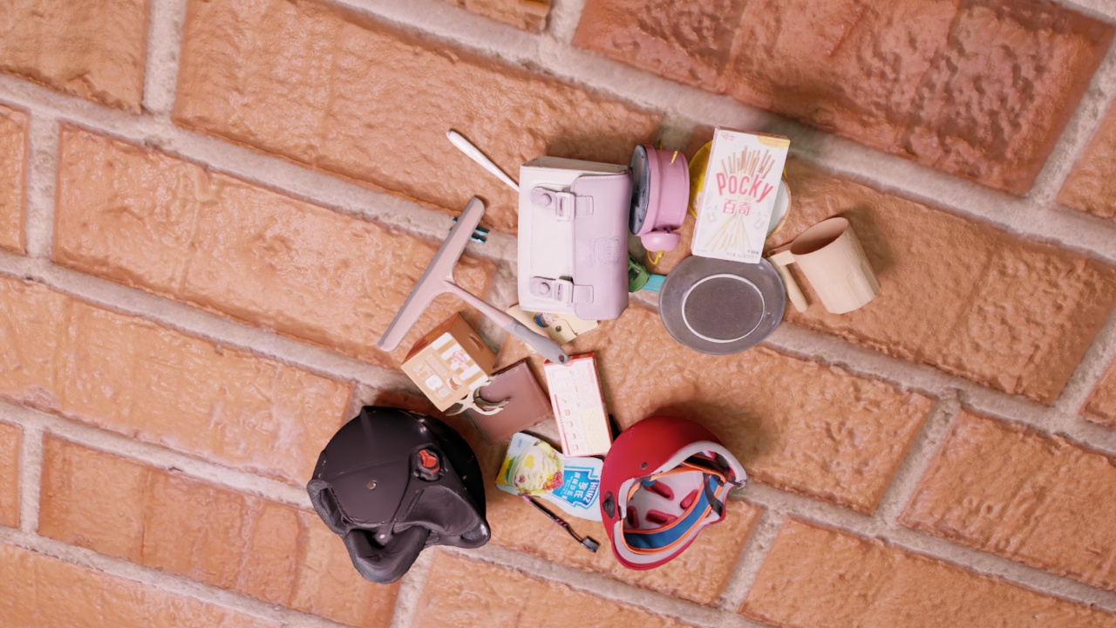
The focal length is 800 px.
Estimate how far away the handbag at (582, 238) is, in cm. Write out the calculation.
Endpoints: (580, 160), (580, 318)
Real size ≈ 20.8 cm
Size in the image = 318 - 160 = 158 px
Depth = focal length × real size / size in the image = 800 × 20.8 / 158 = 105.3 cm
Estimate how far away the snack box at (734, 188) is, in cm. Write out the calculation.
Endpoints: (753, 133), (721, 259)
Real size ≈ 15.7 cm
Size in the image = √((753 - 721)² + (259 - 133)²) = 130 px
Depth = focal length × real size / size in the image = 800 × 15.7 / 130 = 96.6 cm
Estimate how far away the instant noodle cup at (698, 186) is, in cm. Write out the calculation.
Endpoints: (689, 176), (791, 202)
Real size ≈ 13.6 cm
Size in the image = √((791 - 689)² + (202 - 176)²) = 105 px
Depth = focal length × real size / size in the image = 800 × 13.6 / 105 = 103.6 cm
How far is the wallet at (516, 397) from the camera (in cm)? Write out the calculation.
Endpoints: (472, 422), (540, 385)
Real size ≈ 11.8 cm
Size in the image = √((540 - 472)² + (422 - 385)²) = 77 px
Depth = focal length × real size / size in the image = 800 × 11.8 / 77 = 122.6 cm
